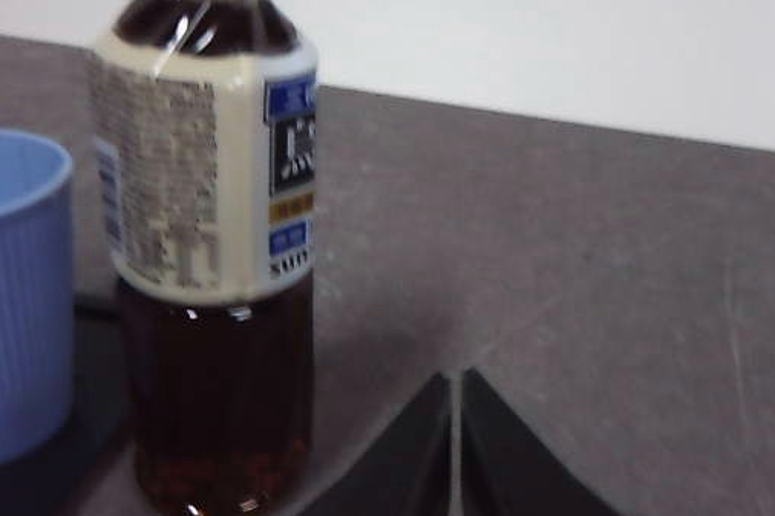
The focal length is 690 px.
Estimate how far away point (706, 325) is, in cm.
40.8
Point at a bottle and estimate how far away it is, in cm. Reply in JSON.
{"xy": [202, 77], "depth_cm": 17.5}
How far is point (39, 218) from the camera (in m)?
0.224
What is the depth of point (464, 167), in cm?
57.1
